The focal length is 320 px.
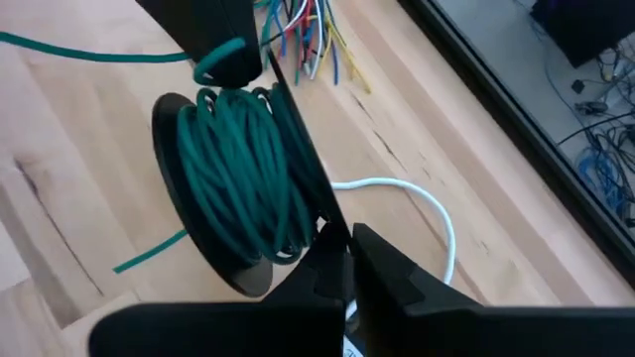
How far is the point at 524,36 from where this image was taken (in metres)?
1.84

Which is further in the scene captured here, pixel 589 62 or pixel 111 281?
pixel 589 62

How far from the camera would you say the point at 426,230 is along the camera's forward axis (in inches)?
9.46

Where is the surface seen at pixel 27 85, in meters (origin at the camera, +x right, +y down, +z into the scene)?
(-0.176, -0.057, 0.192)

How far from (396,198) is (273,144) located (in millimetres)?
174

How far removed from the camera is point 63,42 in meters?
0.21

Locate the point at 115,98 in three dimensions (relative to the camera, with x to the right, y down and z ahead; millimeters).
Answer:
(-131, -52, 205)

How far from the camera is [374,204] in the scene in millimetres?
235

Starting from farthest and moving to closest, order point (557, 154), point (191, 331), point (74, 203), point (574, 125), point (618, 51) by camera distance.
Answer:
point (618, 51) > point (574, 125) > point (557, 154) > point (74, 203) > point (191, 331)

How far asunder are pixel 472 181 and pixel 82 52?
30.5 cm

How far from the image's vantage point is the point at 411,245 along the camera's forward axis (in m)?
0.23

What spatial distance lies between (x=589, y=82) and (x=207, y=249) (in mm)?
2473

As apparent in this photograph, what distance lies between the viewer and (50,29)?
0.21m

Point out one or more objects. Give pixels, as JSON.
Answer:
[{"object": "teal-green wire", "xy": [238, 178]}]

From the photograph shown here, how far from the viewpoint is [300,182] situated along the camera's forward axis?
0.297 feet

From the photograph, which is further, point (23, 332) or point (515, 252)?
point (515, 252)

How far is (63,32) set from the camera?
0.21m

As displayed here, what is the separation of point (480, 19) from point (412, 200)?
6.394 ft
